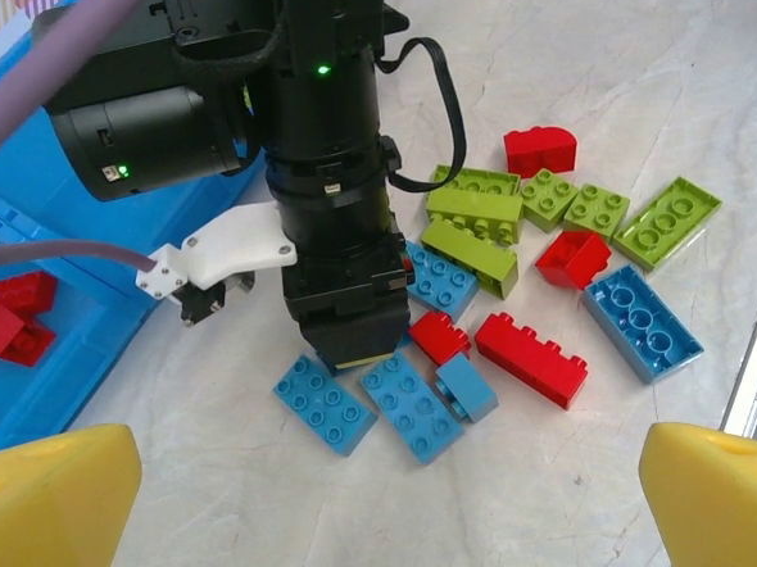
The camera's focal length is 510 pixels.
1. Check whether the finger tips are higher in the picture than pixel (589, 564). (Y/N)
Y.
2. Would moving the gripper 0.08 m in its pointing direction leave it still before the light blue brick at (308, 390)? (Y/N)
Y.
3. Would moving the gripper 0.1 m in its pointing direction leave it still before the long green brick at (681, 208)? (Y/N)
Y.
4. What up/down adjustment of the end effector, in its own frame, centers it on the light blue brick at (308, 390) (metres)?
You'd move 0.145 m down.
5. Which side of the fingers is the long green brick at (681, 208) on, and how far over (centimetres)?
My estimate is 19.4 cm right.
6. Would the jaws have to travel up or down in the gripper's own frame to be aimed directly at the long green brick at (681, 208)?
The gripper should go down.
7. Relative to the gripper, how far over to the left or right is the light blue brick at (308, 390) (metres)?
It's 0.050 m left.
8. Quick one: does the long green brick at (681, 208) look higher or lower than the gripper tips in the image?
The long green brick at (681, 208) is higher in the image.
